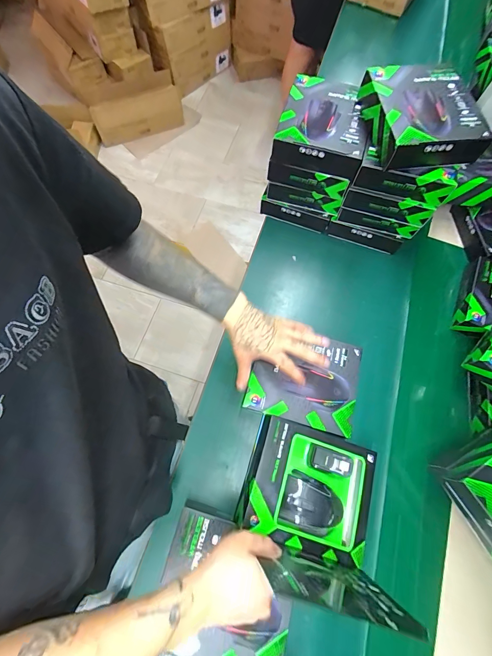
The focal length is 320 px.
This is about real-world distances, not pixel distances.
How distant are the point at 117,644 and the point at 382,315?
60.2cm

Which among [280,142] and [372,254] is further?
[372,254]

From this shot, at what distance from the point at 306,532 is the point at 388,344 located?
14.32 inches

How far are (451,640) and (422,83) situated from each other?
0.881 metres

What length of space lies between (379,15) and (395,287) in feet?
3.368

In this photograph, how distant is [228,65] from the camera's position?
1750 millimetres

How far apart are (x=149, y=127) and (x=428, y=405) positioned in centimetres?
183.6

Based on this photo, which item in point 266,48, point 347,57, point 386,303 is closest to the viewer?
point 386,303

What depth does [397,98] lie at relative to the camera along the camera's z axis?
1.624ft

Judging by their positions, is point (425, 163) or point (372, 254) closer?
point (425, 163)

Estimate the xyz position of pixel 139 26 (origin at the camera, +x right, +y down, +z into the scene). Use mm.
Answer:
(-523, -1487, 1428)

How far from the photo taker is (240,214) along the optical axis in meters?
1.569

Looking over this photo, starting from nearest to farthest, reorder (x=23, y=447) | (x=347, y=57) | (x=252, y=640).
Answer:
(x=23, y=447) < (x=252, y=640) < (x=347, y=57)

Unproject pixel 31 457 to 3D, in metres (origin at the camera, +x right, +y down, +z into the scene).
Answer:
(-0.159, 0.093, 0.247)

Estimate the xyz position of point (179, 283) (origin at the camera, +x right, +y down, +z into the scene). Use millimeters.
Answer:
(-94, -65, 444)

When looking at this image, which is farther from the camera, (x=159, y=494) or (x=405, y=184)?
(x=405, y=184)

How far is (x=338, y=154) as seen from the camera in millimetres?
524

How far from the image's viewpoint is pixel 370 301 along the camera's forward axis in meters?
0.665

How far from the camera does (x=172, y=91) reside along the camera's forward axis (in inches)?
63.72

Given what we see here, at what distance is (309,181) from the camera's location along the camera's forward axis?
599mm

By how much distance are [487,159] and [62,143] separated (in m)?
0.855

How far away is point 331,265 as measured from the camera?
696 mm

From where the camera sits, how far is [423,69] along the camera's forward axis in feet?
1.634
